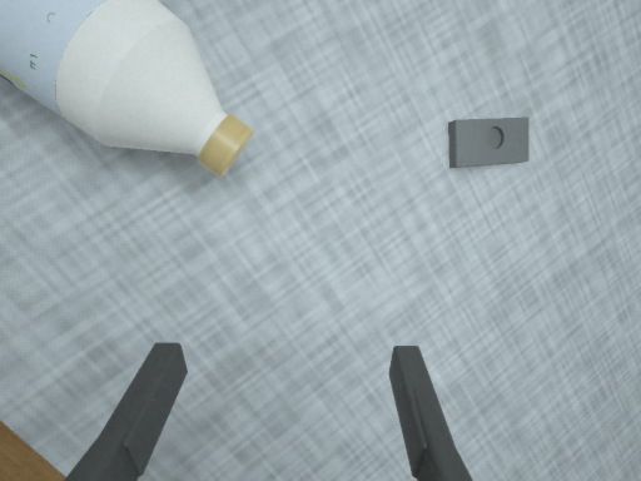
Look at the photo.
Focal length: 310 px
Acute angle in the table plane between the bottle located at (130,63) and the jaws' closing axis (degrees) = 35
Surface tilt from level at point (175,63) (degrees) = 43
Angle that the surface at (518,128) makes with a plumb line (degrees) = 90
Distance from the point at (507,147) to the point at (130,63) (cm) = 23.9
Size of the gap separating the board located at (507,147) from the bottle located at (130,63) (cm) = 14.3
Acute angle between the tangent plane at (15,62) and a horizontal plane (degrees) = 47
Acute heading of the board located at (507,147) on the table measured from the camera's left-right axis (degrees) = 5
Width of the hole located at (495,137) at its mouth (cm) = 1.6
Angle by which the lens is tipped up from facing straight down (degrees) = 16
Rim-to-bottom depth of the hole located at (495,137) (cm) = 0.3
